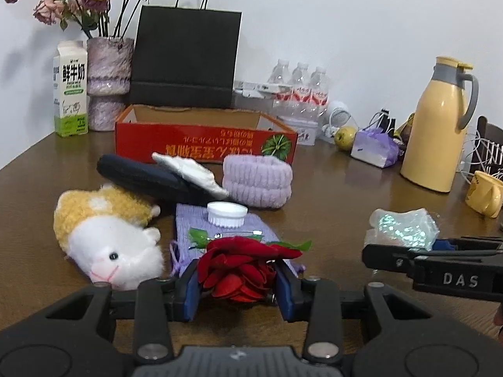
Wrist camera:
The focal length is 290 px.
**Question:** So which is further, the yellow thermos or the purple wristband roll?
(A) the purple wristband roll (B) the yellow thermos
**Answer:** B

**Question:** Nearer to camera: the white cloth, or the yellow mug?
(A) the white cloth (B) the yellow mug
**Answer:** A

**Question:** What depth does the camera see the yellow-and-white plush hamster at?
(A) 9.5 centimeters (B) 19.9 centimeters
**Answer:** B

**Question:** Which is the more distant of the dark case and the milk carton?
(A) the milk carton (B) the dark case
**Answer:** A

